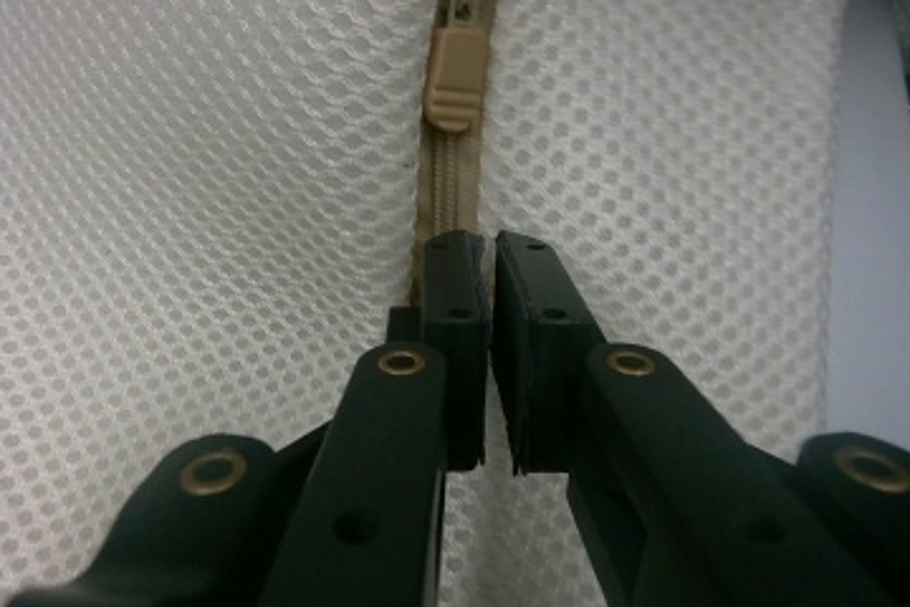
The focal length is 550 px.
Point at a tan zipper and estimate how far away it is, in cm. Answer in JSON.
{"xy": [448, 173], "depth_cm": 11.6}
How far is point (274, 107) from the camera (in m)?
0.125
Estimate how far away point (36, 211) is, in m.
0.140
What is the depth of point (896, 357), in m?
0.128
